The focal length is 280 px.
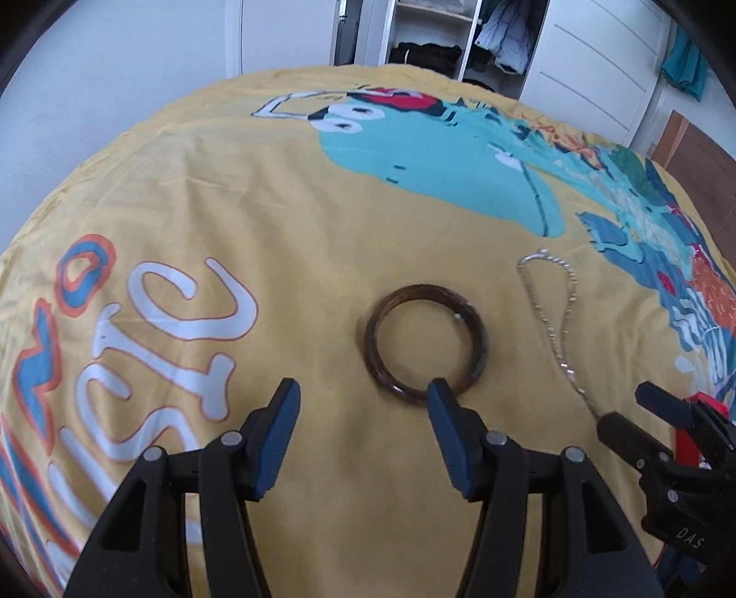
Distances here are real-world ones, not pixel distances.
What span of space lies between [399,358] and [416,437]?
1.81 inches

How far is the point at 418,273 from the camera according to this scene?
0.189 m

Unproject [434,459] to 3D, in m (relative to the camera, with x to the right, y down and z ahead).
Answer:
(0.037, 0.078, 0.130)

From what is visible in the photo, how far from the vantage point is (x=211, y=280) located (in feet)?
0.536

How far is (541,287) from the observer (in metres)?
0.200

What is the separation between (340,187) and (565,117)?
4.721 ft

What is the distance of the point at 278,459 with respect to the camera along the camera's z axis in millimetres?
80

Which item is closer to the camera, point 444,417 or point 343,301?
point 444,417

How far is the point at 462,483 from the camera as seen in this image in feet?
0.217

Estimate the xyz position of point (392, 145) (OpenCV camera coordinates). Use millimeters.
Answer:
(34, -199, 299)

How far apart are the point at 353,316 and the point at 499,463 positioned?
12.0cm

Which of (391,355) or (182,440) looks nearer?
(182,440)

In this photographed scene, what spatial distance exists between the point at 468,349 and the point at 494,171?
26.5 cm

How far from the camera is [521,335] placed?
0.173 meters

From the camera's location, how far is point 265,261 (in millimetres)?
180

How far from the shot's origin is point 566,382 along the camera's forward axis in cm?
15.9

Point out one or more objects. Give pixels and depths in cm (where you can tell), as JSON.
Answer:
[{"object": "bedspread", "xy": [229, 197], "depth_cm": 20.9}, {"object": "dark brown bangle", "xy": [425, 338]}, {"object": "wooden headboard", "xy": [694, 152]}]

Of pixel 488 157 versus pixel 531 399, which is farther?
pixel 488 157
